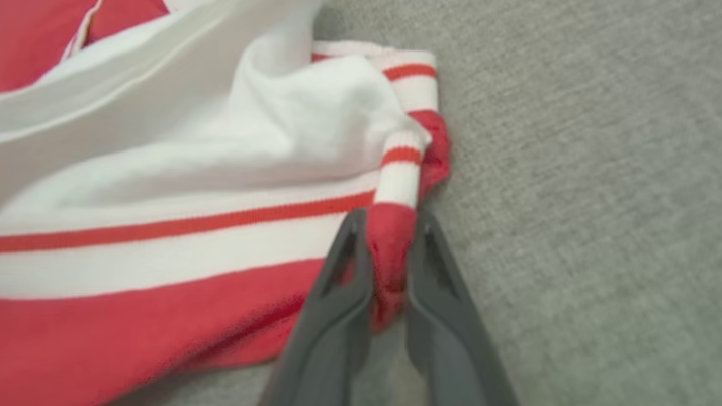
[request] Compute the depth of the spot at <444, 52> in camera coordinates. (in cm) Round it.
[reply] 12 centimetres.
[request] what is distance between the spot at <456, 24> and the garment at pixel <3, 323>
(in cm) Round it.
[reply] 12 centimetres.
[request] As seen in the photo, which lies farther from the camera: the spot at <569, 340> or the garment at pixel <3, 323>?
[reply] The garment at pixel <3, 323>.
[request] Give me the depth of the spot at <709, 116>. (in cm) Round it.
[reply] 9 centimetres.
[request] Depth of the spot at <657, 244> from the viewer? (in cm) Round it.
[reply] 8 centimetres.
